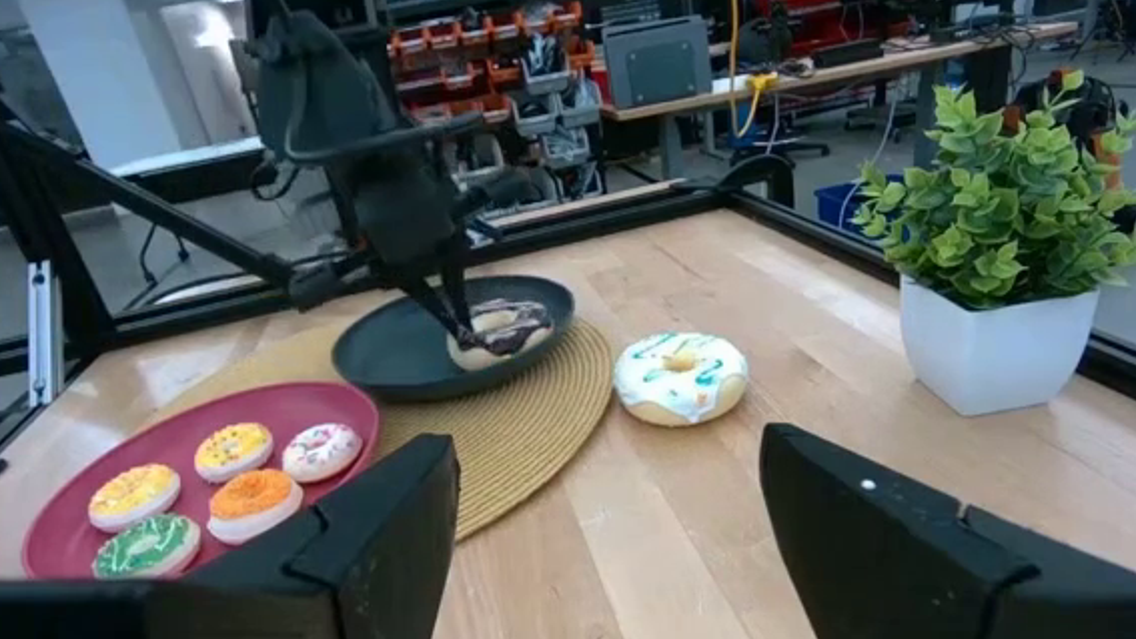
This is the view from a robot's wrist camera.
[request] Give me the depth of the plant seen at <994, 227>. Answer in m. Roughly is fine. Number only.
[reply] 0.31
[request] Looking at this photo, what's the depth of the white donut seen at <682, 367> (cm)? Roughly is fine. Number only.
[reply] 40
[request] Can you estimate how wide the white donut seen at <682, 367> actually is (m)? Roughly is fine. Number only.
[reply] 0.08
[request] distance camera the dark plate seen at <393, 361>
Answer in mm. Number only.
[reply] 529
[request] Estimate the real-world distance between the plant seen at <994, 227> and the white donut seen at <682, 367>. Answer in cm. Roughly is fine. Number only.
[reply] 17
